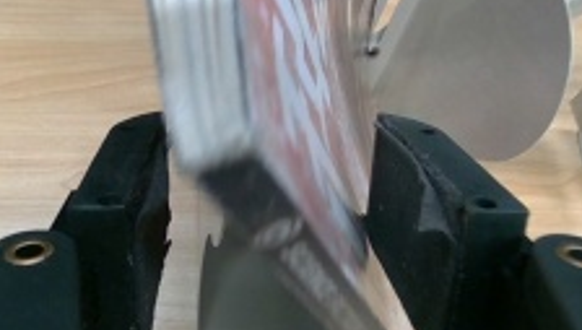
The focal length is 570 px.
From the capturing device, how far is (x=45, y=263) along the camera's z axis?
63mm

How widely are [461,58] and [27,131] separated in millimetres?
227

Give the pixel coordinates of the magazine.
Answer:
(276, 11)

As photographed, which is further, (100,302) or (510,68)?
(510,68)

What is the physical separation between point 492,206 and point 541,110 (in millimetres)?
154

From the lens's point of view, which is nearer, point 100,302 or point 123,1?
point 100,302

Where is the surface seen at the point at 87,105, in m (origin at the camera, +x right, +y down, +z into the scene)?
(-0.119, -0.035, 0.316)

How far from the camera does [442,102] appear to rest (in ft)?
0.908

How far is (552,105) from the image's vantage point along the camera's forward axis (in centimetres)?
21.1

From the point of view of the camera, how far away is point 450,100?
0.888ft

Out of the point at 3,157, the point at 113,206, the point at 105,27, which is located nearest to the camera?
the point at 113,206

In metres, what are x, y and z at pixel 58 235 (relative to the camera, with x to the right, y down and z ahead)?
(-0.029, 0.009, 0.068)

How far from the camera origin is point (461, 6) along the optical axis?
257 millimetres

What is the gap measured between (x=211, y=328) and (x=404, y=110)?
149mm

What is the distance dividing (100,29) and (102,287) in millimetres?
311

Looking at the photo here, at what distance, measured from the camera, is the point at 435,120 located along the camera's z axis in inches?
11.10

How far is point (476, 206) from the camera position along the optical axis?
0.078 meters

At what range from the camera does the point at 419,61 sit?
29.1 centimetres
